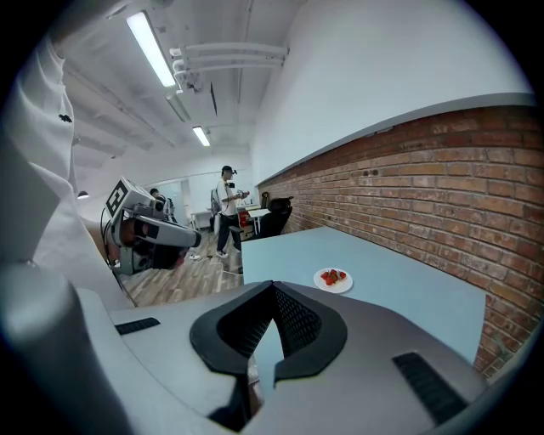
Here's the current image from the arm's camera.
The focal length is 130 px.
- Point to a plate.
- (333, 278)
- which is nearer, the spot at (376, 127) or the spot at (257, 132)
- the spot at (376, 127)
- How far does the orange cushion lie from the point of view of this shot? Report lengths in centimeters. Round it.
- I can't see the orange cushion here.
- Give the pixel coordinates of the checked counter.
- No checked counter in view, so I can't say.
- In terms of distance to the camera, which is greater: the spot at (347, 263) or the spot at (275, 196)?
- the spot at (275, 196)
